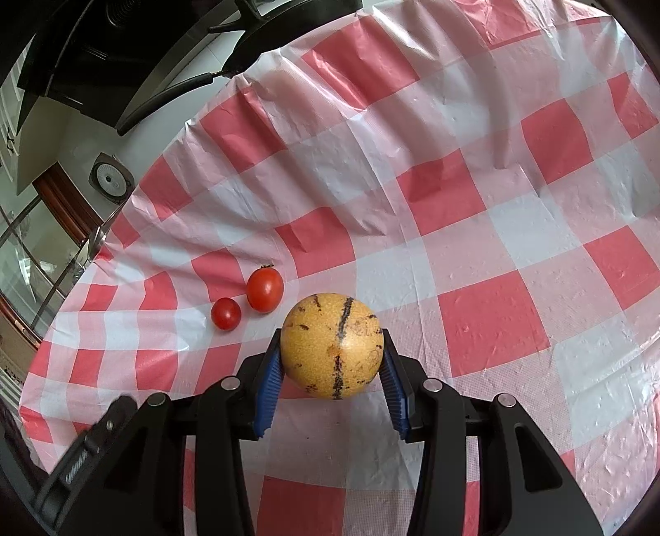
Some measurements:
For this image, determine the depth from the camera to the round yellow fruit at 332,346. Around 90 mm.
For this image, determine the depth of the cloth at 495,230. Around 149 mm.
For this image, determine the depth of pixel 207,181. Around 180 mm.
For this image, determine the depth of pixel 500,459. Around 43 mm.
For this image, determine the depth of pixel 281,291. Around 221 mm.
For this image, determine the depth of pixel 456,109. Around 125 mm.
